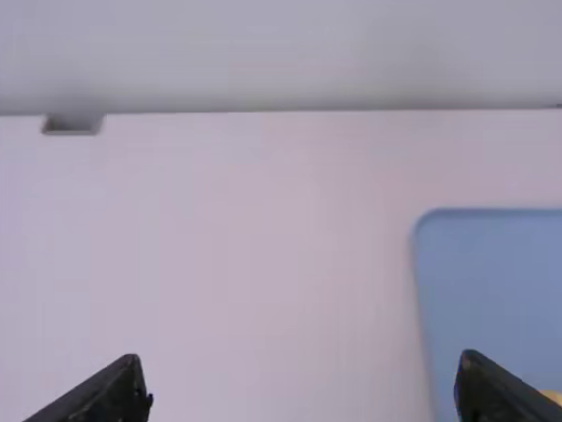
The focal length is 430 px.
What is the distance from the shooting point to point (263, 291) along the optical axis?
372mm

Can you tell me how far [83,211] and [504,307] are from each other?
0.40 m

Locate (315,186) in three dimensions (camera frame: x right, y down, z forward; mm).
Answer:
(35, -24, 431)

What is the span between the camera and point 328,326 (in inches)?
13.90

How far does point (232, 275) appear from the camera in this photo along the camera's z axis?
1.252ft

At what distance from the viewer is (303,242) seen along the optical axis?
396mm

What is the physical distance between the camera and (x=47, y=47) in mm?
449

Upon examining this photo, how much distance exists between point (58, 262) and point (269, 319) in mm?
203

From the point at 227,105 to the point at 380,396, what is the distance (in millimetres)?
357

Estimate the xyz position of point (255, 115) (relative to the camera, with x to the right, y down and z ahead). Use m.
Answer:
(-0.029, -0.109, 0.488)

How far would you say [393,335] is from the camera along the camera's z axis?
1.136ft

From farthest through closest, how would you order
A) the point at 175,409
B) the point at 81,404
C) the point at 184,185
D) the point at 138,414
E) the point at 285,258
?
1. the point at 184,185
2. the point at 285,258
3. the point at 175,409
4. the point at 138,414
5. the point at 81,404

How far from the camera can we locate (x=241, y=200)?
425 mm

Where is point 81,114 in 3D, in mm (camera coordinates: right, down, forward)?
(-231, -112, 501)

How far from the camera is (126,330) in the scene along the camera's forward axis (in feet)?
1.17

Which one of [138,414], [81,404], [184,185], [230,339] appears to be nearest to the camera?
[81,404]

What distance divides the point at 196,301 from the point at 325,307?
11.2 centimetres

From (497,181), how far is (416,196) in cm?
8.9

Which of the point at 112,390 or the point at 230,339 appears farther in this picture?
the point at 230,339

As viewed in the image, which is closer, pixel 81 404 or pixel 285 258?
pixel 81 404

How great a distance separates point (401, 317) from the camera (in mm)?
355

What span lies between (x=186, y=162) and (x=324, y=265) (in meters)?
0.18
